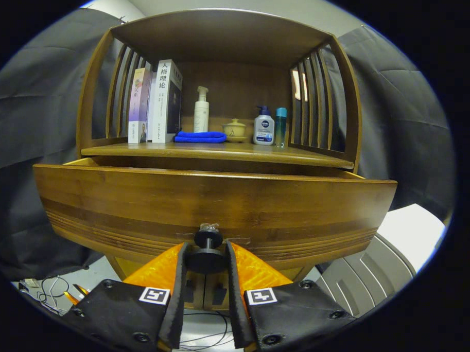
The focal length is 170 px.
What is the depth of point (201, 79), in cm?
49.5
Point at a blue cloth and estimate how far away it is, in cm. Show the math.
Pixel: (185, 137)
Endpoints: (175, 136), (226, 138)
Apparent span = sqrt((226 - 175)**2 + (138 - 136)**2) = 51 px
Real span ~ 12.8 cm
Distance = focal length * real span / apparent span = 170 * 12.8 / 51 = 42.7 cm
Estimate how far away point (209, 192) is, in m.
0.146
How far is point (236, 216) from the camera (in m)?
0.151
